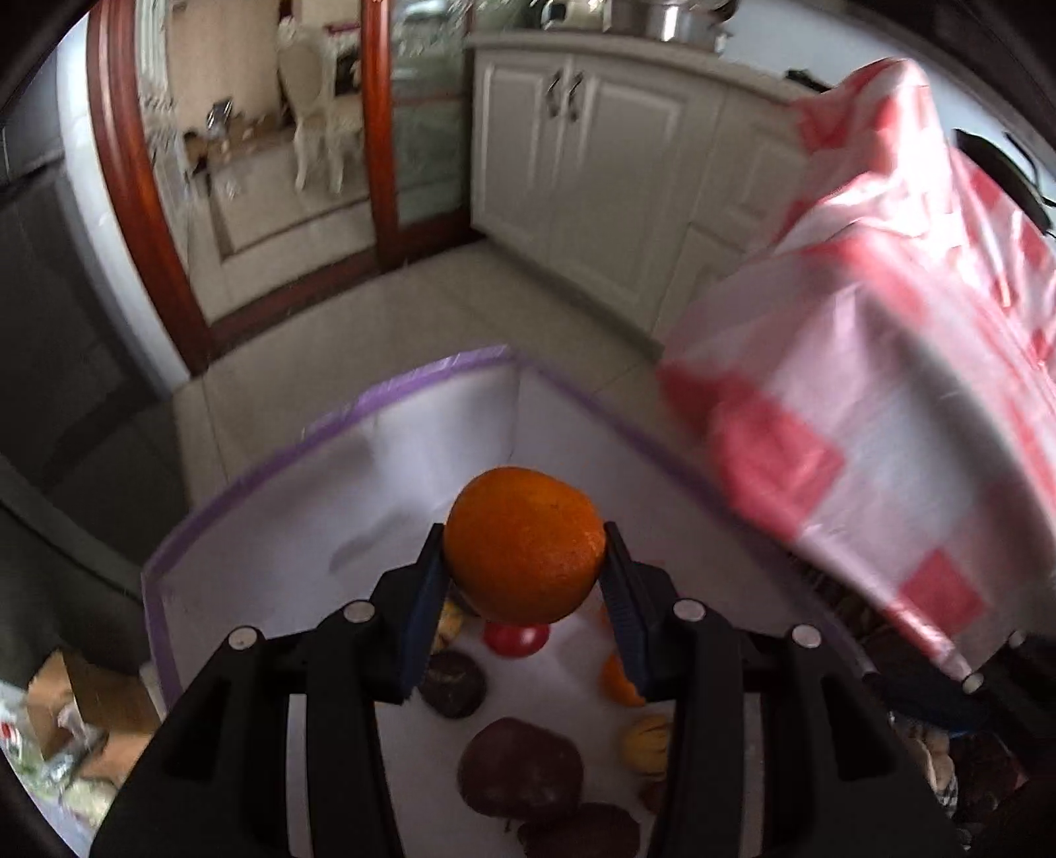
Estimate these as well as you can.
the orange at (522, 534) → the small red fruit at (511, 641) length (inches): 6
closest to lens, the small red fruit at (511, 641) or the orange at (522, 534): orange
the dark fruit at (453, 686) depth value (inches): 8
